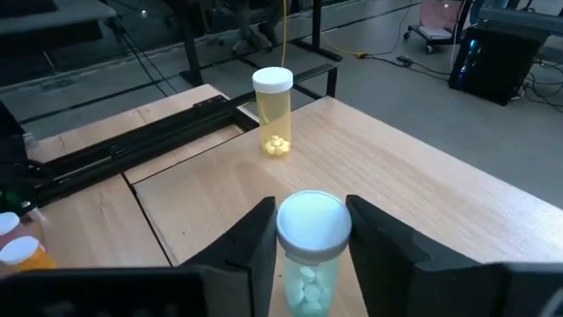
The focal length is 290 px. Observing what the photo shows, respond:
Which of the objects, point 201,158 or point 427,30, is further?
point 427,30

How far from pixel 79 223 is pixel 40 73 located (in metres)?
3.278

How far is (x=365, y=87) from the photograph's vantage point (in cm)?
244.6

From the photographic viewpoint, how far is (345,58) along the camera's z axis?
2.939 m

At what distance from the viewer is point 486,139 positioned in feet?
6.056

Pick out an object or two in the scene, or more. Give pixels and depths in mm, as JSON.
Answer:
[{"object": "pale teal bottle", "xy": [309, 282], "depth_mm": 106}, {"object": "yellow bottle", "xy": [273, 111], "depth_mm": 197}]

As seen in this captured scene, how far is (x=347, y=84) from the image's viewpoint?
2.514m

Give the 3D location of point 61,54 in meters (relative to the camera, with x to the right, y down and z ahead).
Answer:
(-2.218, -1.019, 2.763)

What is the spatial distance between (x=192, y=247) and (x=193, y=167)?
69 mm

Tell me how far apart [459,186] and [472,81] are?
102.28 inches

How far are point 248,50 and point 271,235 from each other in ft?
10.952

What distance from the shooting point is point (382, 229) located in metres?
0.076

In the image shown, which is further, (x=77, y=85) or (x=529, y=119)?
(x=77, y=85)

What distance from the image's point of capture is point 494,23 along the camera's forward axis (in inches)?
86.36

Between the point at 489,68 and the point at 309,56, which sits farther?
the point at 309,56

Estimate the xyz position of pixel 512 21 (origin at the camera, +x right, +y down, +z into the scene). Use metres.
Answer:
(1.717, -1.047, 2.164)

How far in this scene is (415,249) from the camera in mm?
65

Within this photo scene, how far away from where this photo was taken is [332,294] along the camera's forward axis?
0.123 m
